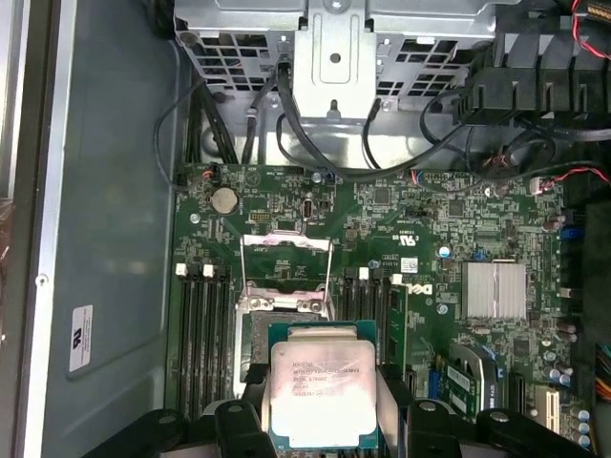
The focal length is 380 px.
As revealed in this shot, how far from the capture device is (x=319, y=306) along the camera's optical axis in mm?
286

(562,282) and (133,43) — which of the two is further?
(562,282)

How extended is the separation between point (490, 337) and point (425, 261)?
0.248ft

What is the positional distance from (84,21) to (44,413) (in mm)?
169

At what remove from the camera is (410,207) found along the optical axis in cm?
29.6

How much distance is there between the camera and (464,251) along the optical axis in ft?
0.96

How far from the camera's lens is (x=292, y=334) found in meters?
0.16

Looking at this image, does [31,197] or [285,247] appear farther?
[285,247]

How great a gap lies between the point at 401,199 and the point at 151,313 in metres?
0.20

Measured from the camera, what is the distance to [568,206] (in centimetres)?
29.0

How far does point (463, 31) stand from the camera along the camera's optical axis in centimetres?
22.4

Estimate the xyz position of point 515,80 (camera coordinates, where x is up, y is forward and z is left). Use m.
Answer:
(0.091, 0.224, -0.127)

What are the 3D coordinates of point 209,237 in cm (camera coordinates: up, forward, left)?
(-0.3, 29.7, 7.3)

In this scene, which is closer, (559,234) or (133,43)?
(133,43)

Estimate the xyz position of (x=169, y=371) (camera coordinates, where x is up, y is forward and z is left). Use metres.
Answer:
(-0.106, 0.290, 0.103)

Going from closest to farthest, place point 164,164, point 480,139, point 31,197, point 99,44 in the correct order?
point 31,197 → point 99,44 → point 164,164 → point 480,139

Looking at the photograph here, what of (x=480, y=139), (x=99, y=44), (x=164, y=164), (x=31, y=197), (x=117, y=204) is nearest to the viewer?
(x=31, y=197)

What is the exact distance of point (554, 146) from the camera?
28.2 centimetres

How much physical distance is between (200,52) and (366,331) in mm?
211

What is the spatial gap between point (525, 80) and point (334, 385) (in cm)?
20.8

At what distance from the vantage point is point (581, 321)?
0.28 meters

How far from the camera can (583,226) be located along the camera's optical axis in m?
0.28

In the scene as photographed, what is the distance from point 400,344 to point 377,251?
72 millimetres
